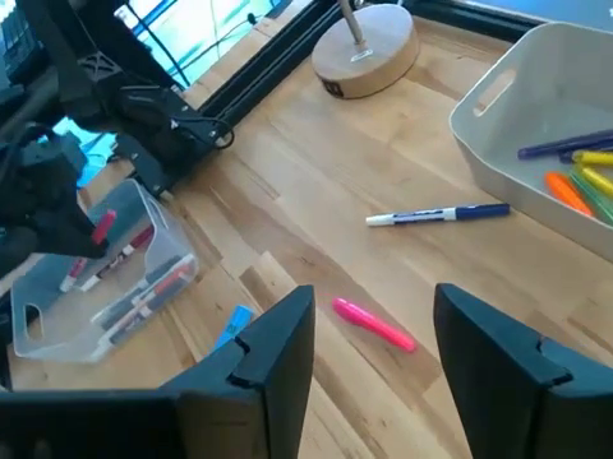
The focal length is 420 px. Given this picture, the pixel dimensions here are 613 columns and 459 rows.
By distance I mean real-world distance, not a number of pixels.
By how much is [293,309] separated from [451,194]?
34.1cm

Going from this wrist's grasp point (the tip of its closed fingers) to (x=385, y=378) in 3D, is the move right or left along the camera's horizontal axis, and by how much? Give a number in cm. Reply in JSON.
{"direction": "right", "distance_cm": 4.6}

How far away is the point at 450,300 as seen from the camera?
9.1cm

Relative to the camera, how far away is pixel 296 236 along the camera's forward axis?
0.459 metres

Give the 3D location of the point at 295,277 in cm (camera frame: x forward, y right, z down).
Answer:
(43.3, -1.0, 5.0)

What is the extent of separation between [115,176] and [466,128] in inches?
22.37

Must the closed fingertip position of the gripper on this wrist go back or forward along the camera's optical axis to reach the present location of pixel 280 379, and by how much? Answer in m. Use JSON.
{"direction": "back", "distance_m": 0.038}

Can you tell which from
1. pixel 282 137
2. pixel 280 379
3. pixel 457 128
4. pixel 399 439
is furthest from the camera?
pixel 282 137

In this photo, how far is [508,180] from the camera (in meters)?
0.318

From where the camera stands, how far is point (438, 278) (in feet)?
1.177

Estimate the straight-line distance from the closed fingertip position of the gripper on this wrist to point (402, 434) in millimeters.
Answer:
253

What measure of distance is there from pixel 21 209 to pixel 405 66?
43.9cm

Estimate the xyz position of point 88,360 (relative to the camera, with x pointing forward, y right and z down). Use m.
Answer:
(0.494, -0.249, 0.151)

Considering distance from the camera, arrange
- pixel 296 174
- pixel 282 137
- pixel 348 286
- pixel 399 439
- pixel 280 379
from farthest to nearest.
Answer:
1. pixel 282 137
2. pixel 296 174
3. pixel 348 286
4. pixel 399 439
5. pixel 280 379

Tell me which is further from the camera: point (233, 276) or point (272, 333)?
point (233, 276)

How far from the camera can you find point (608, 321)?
281 millimetres

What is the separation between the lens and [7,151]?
1.342 ft

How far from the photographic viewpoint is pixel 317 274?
16.59 inches

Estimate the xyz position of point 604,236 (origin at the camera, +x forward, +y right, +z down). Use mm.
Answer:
(272, 210, 5)

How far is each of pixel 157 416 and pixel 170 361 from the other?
1.502 feet

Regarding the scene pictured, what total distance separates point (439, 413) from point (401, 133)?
0.964 ft

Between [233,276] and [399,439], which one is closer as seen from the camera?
[399,439]

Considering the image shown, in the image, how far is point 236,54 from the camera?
711 mm

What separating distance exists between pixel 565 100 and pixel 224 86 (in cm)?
47.0

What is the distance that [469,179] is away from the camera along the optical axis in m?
0.392

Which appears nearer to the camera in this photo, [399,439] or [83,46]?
[399,439]

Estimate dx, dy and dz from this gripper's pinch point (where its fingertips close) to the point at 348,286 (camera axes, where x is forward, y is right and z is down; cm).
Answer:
(29.0, 2.1, 3.6)
